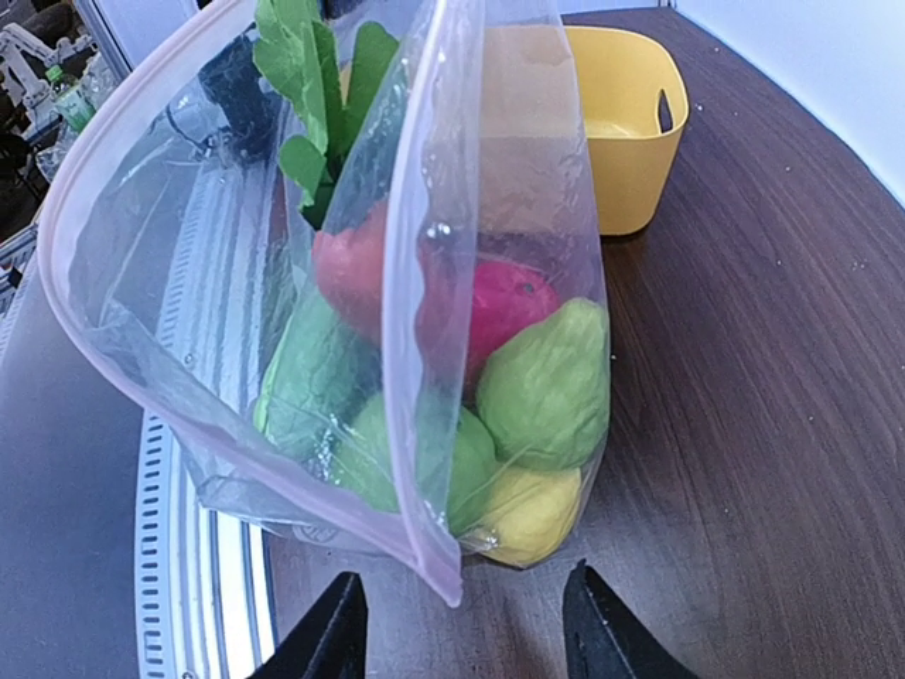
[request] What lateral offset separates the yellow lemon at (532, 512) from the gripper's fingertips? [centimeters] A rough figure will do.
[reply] 3 cm to the right
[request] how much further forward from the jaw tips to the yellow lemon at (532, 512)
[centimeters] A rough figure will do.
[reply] 10 cm
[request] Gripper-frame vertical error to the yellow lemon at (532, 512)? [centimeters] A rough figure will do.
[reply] 7 cm down
